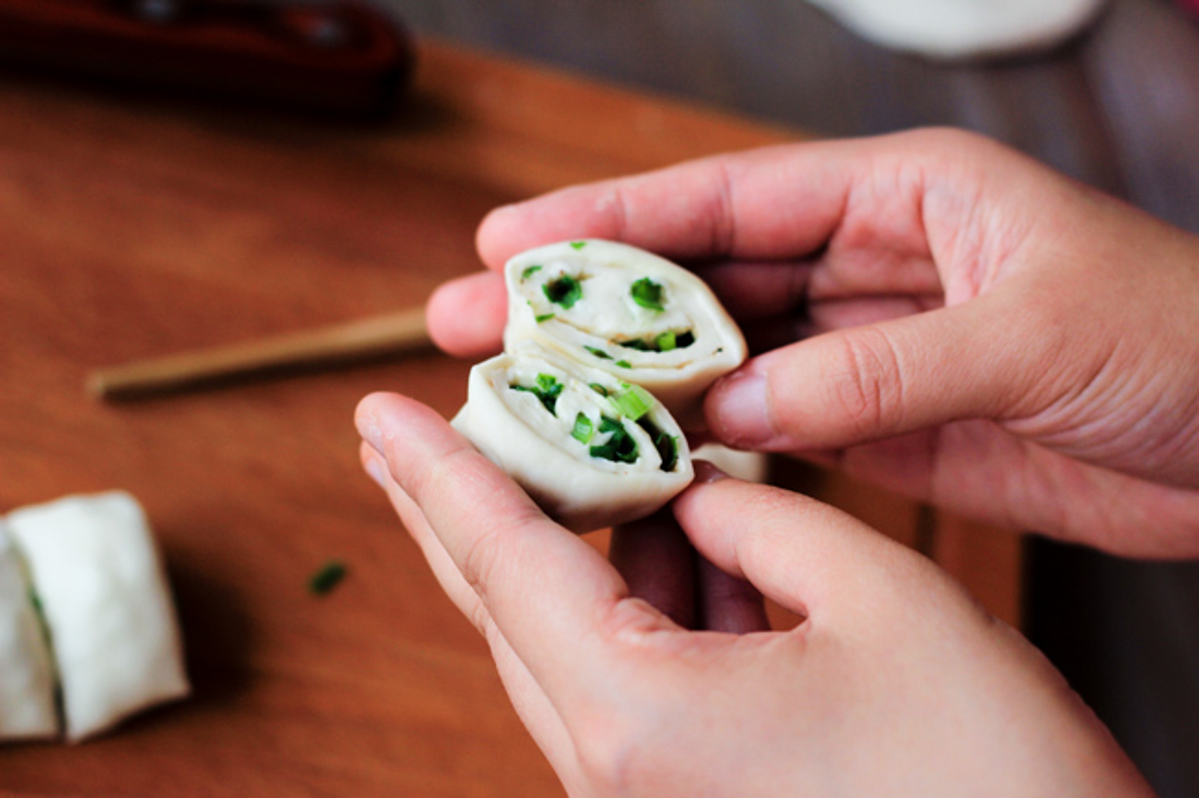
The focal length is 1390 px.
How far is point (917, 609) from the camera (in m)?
0.21
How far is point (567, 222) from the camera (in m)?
0.29
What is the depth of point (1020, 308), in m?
0.25
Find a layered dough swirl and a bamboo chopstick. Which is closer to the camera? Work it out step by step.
Layered dough swirl: at (598, 380), depth ≈ 24.7 cm
Bamboo chopstick: at (264, 356), depth ≈ 33.6 cm
Comparison: 24.7 < 33.6
Closer to the camera: layered dough swirl
